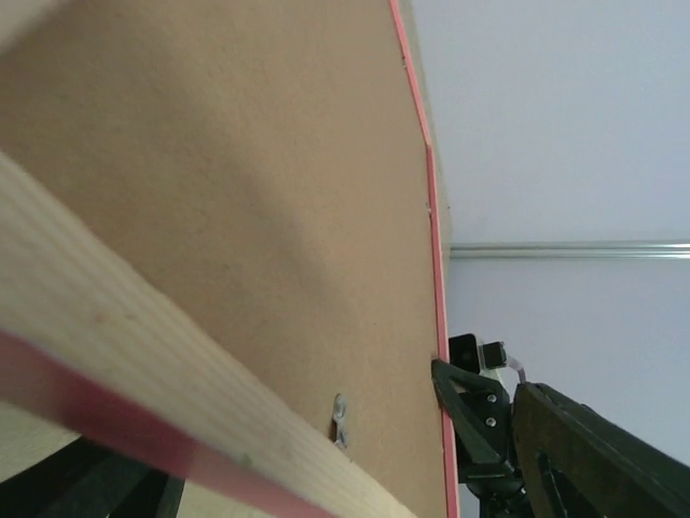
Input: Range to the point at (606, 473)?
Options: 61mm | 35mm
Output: 61mm
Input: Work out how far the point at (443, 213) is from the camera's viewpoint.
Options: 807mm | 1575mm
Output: 807mm
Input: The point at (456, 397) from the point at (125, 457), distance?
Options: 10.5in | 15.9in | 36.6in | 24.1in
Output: 10.5in
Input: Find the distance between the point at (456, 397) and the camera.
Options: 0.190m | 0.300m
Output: 0.300m
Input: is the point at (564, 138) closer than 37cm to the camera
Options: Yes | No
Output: No
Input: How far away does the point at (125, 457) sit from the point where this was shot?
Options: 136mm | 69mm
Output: 69mm
